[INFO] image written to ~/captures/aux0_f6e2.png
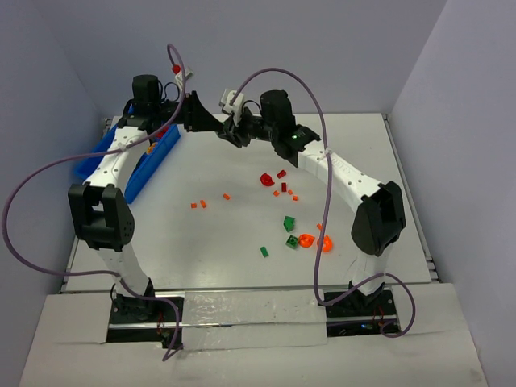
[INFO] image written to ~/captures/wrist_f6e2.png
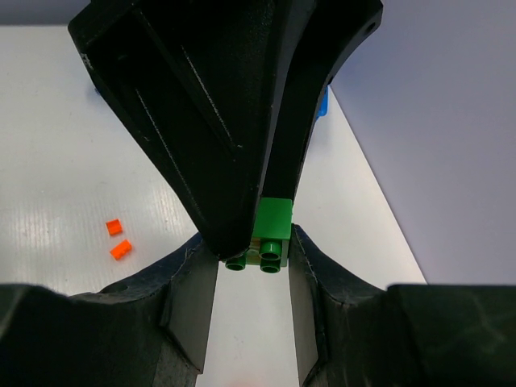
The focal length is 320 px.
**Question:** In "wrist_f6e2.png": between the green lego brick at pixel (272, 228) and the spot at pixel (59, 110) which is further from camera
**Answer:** the spot at pixel (59, 110)

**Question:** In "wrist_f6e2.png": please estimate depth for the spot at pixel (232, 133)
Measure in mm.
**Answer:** 97 mm

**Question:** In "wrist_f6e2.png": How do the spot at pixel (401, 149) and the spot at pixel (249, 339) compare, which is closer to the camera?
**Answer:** the spot at pixel (249, 339)

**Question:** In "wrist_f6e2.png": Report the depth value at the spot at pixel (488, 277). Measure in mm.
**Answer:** 408 mm

